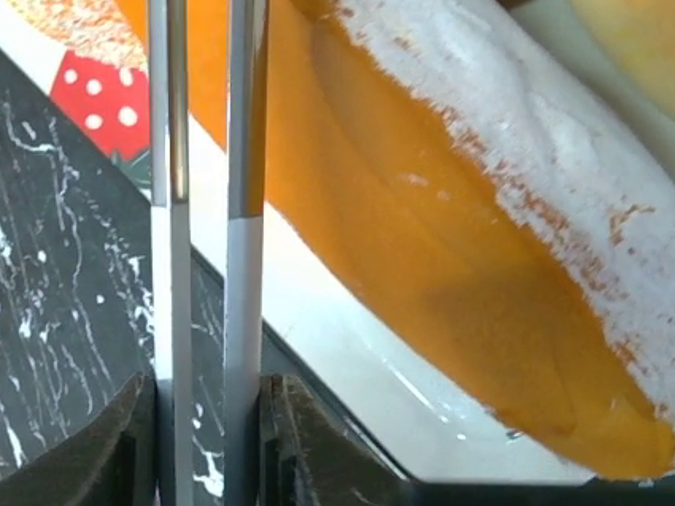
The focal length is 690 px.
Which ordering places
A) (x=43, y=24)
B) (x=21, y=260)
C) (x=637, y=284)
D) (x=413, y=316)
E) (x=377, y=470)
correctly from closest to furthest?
(x=377, y=470) < (x=637, y=284) < (x=413, y=316) < (x=43, y=24) < (x=21, y=260)

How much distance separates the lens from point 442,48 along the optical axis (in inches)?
5.30

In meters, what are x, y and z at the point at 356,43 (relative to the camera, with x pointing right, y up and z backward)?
(0.003, 0.040, -0.135)

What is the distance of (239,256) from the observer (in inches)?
4.65

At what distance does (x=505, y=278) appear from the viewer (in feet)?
0.452

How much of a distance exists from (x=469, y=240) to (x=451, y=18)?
0.042 meters

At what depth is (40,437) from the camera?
396mm

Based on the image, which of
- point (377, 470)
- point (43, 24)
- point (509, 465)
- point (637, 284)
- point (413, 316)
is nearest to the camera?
point (377, 470)

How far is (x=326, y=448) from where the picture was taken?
3.77 inches

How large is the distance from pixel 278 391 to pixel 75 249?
0.233 meters

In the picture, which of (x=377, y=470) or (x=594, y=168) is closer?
(x=377, y=470)

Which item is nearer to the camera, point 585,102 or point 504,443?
point 585,102

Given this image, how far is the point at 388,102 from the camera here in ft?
0.445

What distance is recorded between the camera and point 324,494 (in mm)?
78

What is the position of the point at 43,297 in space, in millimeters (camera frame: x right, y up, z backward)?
(-158, -24, -353)

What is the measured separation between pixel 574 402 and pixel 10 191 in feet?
1.003

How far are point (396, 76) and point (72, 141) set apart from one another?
217mm

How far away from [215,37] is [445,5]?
59mm

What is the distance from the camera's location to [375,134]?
142mm

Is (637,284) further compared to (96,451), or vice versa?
(637,284)

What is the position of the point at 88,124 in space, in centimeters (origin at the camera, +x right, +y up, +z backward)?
(-10.2, 5.2, -27.5)

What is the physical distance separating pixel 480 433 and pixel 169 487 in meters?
0.119

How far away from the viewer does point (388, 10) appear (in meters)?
0.136
